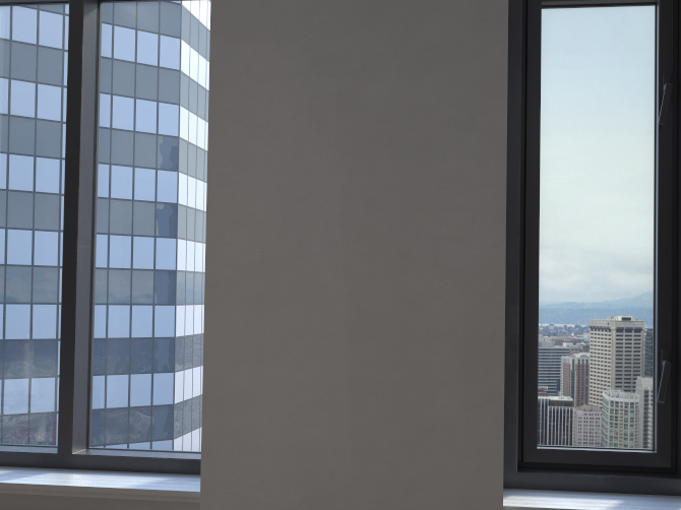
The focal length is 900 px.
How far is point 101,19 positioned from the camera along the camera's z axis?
12.0 feet

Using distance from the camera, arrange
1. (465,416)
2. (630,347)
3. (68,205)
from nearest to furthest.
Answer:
1. (465,416)
2. (630,347)
3. (68,205)

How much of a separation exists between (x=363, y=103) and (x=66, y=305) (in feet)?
4.64

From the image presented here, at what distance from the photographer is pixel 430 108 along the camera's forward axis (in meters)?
2.95

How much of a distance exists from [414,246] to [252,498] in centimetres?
99

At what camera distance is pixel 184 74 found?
11.8 feet

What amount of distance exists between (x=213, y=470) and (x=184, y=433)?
54cm

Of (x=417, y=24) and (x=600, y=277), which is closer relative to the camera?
(x=417, y=24)

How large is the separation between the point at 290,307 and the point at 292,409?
0.34 meters

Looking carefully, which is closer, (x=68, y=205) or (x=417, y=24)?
(x=417, y=24)

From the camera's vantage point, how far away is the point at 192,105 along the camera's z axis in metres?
3.58

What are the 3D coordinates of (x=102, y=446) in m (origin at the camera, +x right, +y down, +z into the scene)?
(-0.94, 0.76, 3.56)

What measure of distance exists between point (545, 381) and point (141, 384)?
1.56 metres

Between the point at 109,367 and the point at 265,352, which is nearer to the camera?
the point at 265,352

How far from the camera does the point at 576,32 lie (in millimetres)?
3343

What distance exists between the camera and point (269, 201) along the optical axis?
9.92 feet

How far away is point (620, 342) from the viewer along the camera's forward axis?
10.7 ft

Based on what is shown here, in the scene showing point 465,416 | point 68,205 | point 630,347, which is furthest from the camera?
point 68,205

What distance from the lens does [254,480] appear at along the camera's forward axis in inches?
117

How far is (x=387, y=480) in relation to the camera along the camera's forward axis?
2.91 meters

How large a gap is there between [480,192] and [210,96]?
0.97 m

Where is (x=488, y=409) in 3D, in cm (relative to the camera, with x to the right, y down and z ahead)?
(47, 50, 287)

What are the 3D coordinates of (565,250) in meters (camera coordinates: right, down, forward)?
(0.83, -0.02, 3.31)
